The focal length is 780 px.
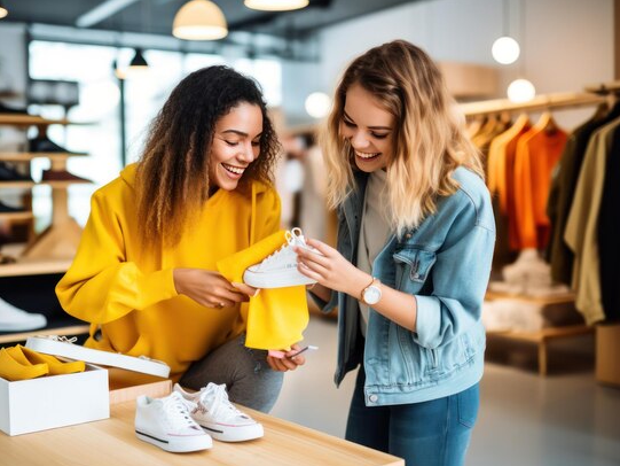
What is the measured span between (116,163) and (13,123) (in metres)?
7.03

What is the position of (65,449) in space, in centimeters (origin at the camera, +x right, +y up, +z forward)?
(-54, -48, 172)

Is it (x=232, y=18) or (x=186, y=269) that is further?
(x=232, y=18)

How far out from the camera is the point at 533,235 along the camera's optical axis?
5.49 meters

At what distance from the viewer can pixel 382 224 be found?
7.09 ft

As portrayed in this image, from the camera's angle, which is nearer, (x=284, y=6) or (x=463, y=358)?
(x=463, y=358)

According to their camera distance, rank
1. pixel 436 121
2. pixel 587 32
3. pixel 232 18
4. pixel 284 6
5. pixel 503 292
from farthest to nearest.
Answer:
pixel 232 18 → pixel 587 32 → pixel 503 292 → pixel 284 6 → pixel 436 121

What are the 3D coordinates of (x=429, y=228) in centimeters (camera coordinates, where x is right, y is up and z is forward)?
(30, 1, 197)

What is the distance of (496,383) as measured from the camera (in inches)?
199

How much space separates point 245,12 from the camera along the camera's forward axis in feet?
34.1

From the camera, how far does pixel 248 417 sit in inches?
71.7

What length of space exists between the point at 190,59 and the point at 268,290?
10.2m

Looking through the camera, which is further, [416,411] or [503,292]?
[503,292]

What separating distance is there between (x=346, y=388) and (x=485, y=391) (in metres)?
0.86

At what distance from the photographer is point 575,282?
4.74m

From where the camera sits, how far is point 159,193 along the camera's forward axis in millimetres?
2251

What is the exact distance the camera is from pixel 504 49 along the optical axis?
19.1 feet

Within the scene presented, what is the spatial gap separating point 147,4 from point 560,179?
271 inches

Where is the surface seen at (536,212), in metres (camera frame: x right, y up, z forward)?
(1.61, 0.14, 5.56)

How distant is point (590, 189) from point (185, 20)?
2.70m

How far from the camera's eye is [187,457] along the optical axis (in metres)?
1.66

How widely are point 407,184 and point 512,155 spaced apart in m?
3.95

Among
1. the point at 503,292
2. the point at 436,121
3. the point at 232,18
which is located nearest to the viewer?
the point at 436,121
